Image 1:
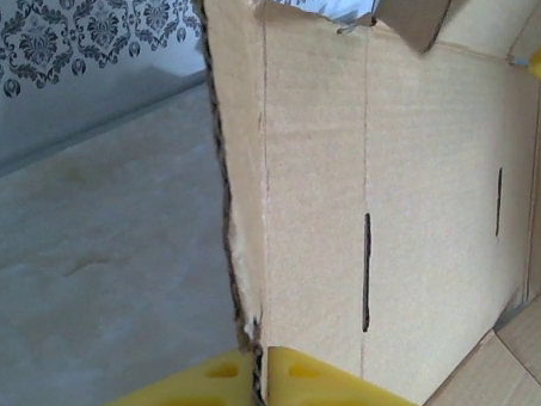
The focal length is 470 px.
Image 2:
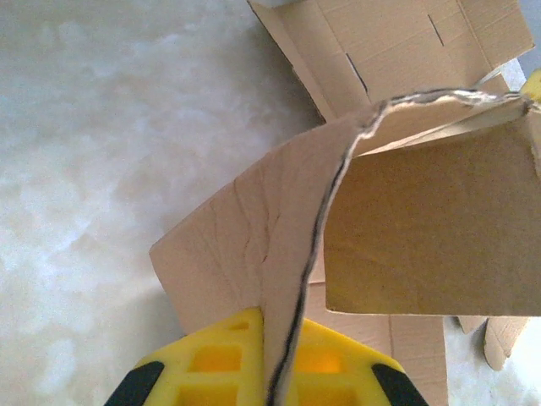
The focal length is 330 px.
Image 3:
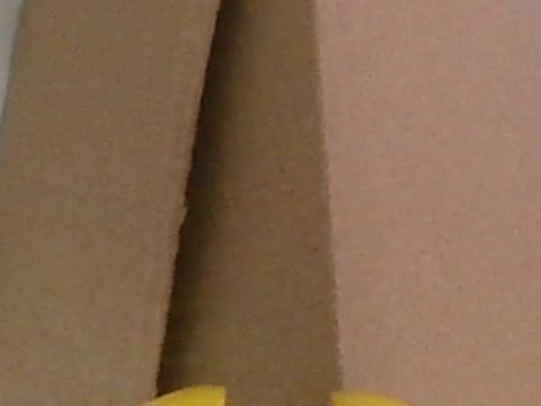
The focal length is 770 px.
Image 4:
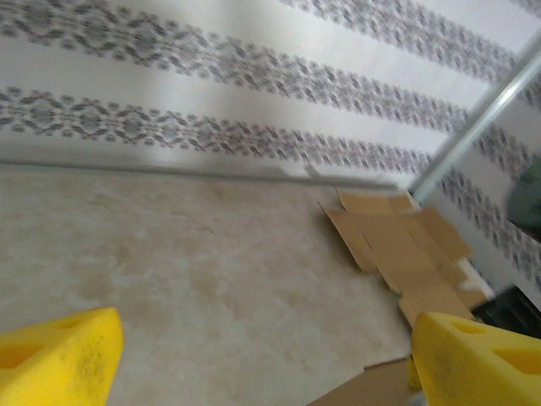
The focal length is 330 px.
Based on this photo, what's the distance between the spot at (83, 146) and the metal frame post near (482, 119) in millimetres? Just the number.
847

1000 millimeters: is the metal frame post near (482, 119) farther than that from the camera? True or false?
False

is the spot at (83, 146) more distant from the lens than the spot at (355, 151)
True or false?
False

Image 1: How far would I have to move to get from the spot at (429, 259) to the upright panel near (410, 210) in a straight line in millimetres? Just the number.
30

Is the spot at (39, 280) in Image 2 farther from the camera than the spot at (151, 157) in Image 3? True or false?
True

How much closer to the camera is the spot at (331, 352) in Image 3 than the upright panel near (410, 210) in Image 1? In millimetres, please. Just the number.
67

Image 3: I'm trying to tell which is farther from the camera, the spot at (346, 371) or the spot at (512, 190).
spot at (512, 190)

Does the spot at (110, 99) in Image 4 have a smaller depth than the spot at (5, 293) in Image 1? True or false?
False

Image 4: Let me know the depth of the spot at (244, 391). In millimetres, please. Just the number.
368

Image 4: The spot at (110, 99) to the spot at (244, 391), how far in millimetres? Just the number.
429

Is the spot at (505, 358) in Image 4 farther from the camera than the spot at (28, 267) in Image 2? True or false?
False

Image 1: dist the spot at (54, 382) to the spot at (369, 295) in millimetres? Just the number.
172

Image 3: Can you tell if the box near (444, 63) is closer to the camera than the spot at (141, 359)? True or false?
False

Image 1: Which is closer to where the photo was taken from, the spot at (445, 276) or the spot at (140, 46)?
spot at (445, 276)

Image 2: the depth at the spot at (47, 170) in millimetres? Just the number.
180

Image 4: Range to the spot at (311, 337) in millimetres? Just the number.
451

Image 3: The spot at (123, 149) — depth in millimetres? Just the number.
118

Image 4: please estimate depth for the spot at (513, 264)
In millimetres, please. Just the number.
735

